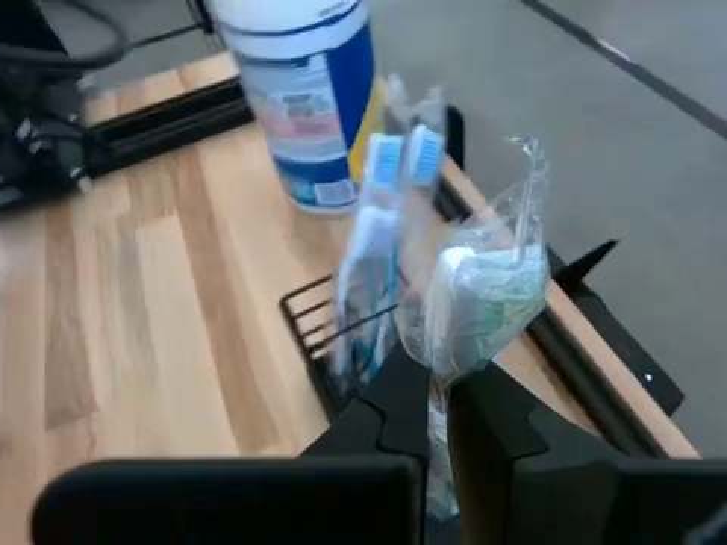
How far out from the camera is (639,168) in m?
1.608

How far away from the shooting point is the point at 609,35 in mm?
2115

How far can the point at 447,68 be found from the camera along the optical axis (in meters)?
2.124

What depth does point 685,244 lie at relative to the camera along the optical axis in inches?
55.10

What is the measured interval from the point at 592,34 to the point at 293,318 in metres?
2.337

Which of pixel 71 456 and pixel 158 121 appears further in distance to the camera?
pixel 158 121

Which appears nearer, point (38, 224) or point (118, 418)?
point (118, 418)

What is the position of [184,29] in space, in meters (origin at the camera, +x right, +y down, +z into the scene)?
(-0.821, -1.117, 2.290)

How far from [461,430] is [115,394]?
0.376m

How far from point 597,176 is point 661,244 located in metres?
0.330

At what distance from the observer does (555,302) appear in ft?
1.219

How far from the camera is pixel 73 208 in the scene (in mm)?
531

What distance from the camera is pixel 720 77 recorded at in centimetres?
183.8

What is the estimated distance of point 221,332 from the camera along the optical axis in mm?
409

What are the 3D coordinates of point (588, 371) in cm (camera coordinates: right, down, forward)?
(15.6, 6.9, 33.1)

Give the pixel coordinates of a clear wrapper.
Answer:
(480, 295)

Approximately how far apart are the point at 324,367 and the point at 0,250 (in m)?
0.377

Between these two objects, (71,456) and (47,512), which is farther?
(71,456)
